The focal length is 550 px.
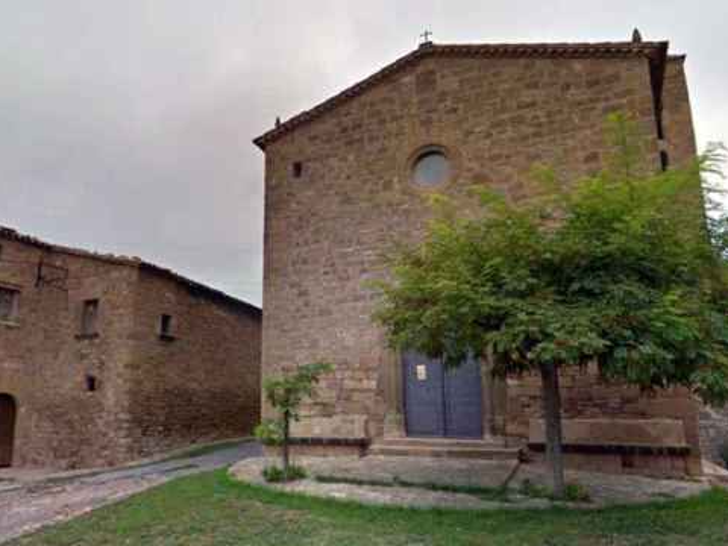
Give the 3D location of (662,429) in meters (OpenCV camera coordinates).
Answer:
(4.67, 2.46, 8.19)

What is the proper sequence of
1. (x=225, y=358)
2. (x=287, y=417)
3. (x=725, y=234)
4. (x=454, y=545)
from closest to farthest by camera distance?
(x=454, y=545) < (x=725, y=234) < (x=287, y=417) < (x=225, y=358)

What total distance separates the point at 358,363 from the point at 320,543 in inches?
228

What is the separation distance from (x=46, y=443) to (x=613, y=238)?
15456mm

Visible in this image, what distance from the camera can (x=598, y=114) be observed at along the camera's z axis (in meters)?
10.1

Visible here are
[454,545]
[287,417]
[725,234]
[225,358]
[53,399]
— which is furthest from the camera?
[225,358]

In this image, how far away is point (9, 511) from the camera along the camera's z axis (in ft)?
26.3

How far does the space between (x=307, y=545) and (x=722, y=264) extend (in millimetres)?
5705

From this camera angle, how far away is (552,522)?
578cm

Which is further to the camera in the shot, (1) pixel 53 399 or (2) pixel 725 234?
(1) pixel 53 399

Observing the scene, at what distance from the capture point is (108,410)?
1451 centimetres

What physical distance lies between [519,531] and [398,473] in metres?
3.13

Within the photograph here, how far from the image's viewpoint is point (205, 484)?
8.72 metres

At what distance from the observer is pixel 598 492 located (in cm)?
711

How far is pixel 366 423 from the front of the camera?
10554 mm

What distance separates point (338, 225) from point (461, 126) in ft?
11.0

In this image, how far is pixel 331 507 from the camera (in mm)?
6817

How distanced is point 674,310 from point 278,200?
9.38m

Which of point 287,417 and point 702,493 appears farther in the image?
point 287,417

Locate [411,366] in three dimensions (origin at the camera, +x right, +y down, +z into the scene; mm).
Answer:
(966, 1859, 10833)

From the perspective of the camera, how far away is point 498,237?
6.57 metres

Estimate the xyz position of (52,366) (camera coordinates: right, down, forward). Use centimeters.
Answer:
(-847, 255, 1565)

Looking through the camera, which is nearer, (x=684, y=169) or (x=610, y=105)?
(x=684, y=169)
